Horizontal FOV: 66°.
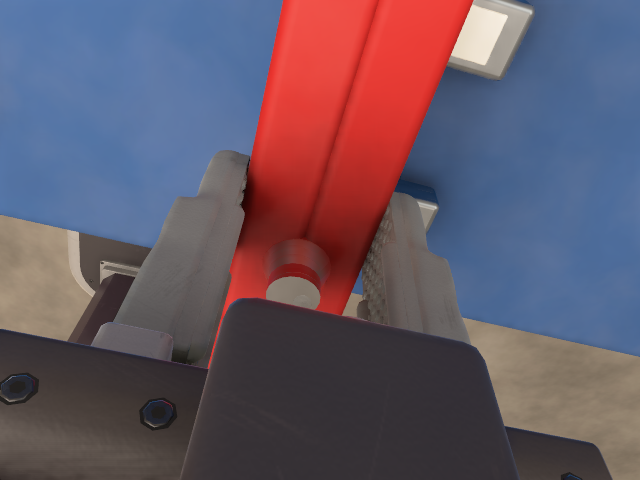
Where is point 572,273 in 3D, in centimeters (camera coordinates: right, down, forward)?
(13.5, 1.8, 26.4)

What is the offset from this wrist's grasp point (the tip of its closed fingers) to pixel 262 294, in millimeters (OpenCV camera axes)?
(-16, 28, 6)

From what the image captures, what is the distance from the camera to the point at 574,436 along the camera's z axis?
164.0 centimetres

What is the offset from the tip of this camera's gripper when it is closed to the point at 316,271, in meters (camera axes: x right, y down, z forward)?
(0.002, 0.019, -0.010)

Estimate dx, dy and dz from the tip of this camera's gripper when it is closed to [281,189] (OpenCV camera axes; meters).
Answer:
(-0.008, -0.005, -0.018)

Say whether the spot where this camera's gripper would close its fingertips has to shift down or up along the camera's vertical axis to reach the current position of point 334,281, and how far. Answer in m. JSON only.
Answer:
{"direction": "down", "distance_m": 0.023}

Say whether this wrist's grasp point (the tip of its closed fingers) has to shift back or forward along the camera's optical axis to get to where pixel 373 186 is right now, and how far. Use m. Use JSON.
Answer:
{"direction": "back", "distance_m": 0.020}

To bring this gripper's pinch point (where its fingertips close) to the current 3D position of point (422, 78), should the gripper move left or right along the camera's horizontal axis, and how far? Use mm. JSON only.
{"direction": "right", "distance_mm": 28}

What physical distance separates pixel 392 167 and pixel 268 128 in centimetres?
3.5

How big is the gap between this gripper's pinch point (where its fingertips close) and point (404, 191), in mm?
78

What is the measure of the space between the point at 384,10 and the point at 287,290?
78 mm

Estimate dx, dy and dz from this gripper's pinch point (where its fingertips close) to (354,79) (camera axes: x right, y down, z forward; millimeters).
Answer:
(12, -30, -36)

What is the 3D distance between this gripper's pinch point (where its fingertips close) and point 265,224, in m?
0.02

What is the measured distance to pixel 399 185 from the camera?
22.6 centimetres

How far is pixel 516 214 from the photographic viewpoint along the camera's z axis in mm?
243

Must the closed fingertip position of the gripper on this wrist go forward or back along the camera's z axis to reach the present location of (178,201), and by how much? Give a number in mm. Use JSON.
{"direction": "back", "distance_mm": 39}

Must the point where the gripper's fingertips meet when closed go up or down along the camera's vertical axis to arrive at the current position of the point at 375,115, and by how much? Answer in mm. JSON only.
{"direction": "up", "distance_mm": 22}

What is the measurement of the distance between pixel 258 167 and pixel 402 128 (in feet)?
0.13

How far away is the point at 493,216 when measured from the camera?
245 millimetres

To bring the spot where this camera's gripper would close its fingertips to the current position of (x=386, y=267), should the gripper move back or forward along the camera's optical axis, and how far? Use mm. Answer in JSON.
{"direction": "back", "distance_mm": 34}
